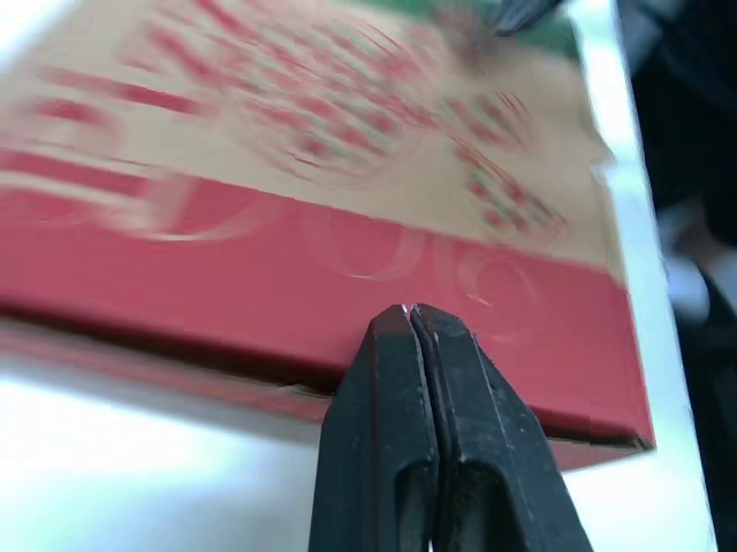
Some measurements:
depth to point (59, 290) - 98 mm
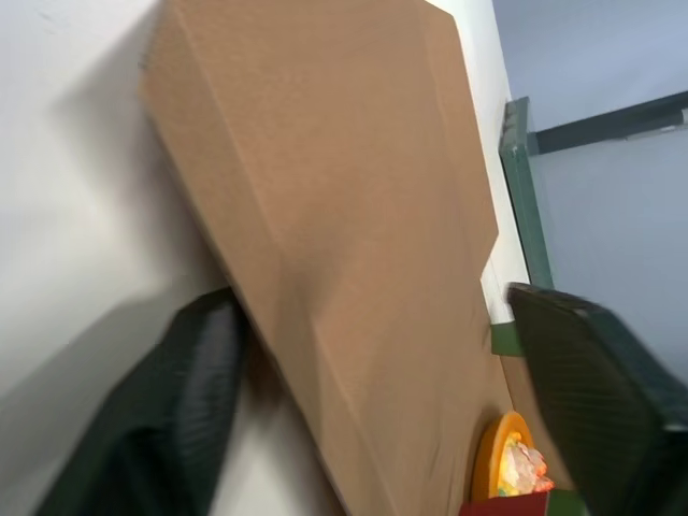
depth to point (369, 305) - 137 mm
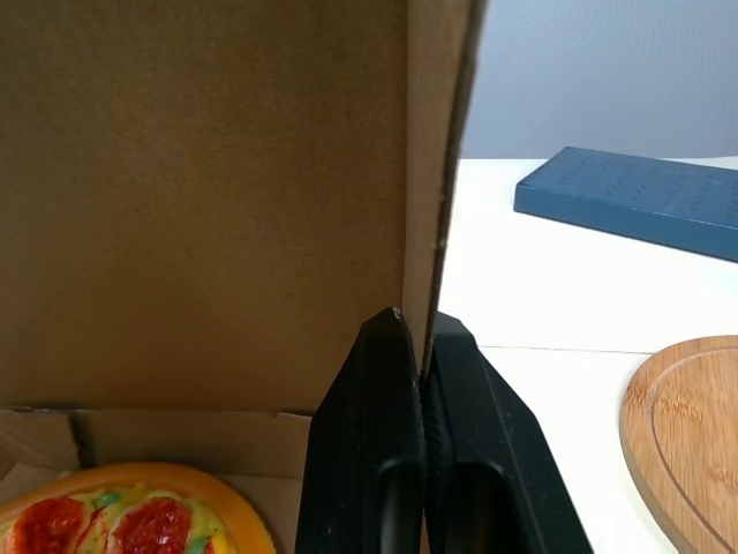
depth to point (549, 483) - 58 mm
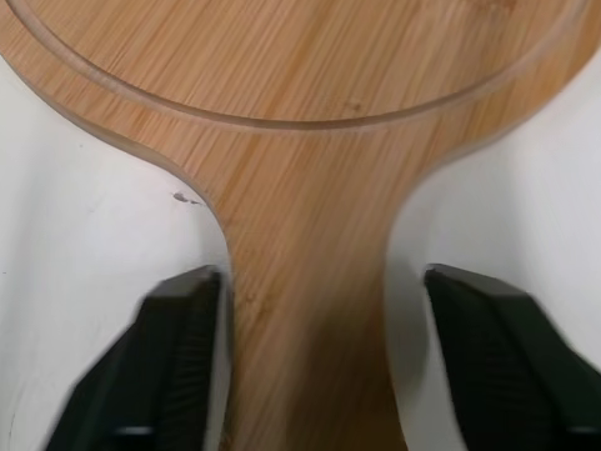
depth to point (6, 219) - 113 mm
